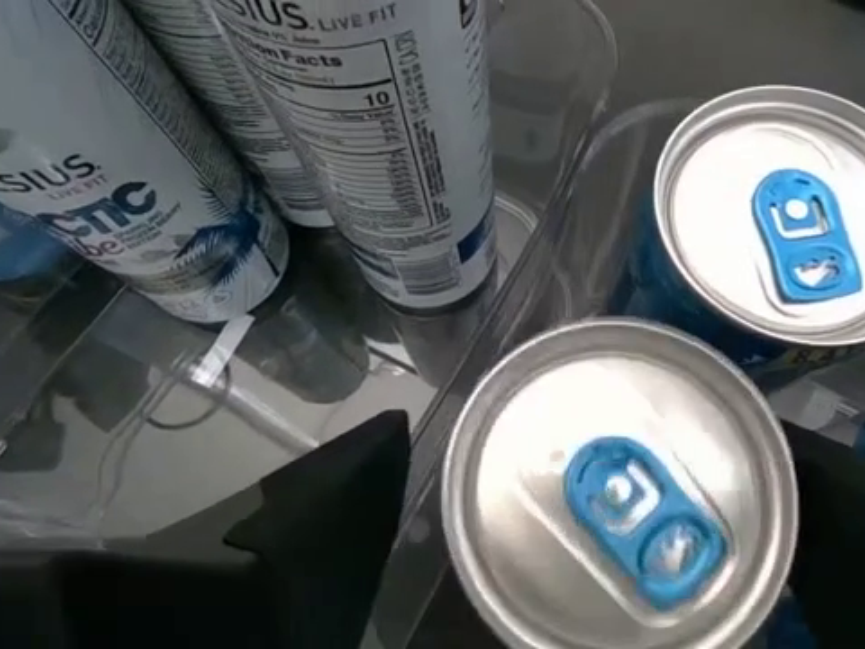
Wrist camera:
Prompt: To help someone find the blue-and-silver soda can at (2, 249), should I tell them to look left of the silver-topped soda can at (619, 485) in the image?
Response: Yes.

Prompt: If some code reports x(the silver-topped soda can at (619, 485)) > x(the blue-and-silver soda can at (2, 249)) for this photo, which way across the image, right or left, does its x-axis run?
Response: Right.

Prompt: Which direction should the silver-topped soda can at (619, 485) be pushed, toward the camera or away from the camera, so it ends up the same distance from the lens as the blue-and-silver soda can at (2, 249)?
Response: Away from the camera.

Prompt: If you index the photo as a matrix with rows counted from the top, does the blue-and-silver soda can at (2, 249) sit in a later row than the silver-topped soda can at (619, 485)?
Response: No.

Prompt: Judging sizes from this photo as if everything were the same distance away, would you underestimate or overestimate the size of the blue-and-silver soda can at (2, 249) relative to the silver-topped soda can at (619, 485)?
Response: Underestimate.

